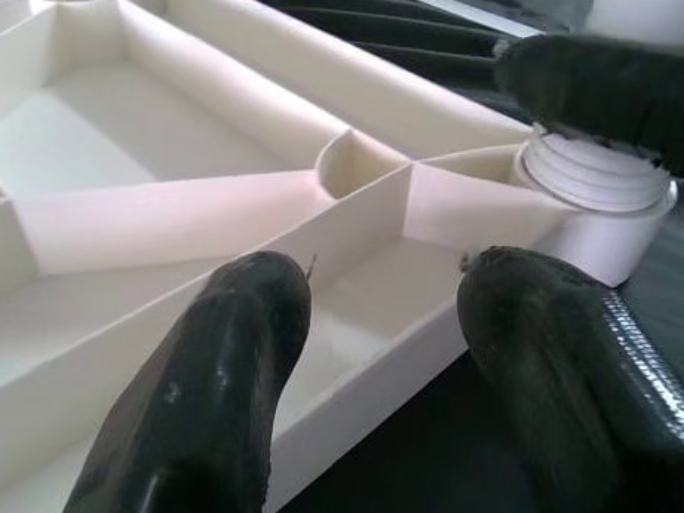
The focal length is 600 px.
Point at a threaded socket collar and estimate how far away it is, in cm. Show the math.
Location: (591, 177)
Edges: (523, 154), (660, 197)
Size in the image = √((660 - 523)² + (197 - 154)²) = 144 px
Real size ≈ 4.4 cm
Depth = focal length · real size / size in the image = 600 · 4.4 / 144 = 18.3 cm
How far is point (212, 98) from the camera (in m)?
0.265
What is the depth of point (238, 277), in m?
0.086
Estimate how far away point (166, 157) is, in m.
0.245
